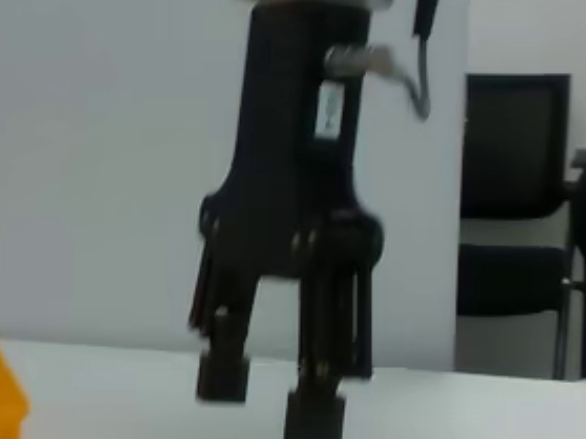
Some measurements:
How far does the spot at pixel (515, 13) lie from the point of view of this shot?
105.4 inches
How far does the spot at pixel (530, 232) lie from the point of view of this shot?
109.3 inches
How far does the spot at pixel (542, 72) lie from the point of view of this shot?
105.8 inches
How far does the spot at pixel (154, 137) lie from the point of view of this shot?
34.6 inches
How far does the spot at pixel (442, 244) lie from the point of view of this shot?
33.9 inches
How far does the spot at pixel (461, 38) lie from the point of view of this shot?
32.8 inches
